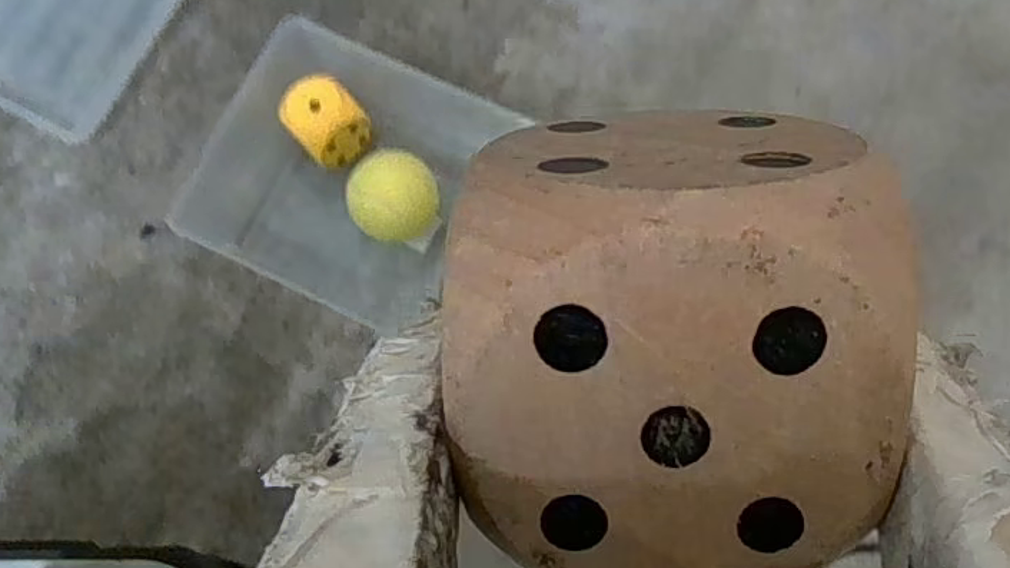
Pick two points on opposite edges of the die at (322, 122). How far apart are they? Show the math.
Physical size ≈ 5.1 cm
Edges: (300, 143), (353, 96)
Apparent size = √((353 − 300)² + (143 − 96)²) = 71 px
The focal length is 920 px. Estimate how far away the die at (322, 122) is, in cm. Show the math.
Depth = focal length × physical size ÷ apparent size = 920 × 5.1 ÷ 71 = 66.1 cm
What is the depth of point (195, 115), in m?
0.734
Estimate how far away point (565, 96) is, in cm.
71.5
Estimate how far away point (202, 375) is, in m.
0.695
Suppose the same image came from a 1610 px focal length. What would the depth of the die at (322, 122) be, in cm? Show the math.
Depth = focal length × physical size ÷ apparent size = 1610 × 5.1 ÷ 71 = 115.6 cm
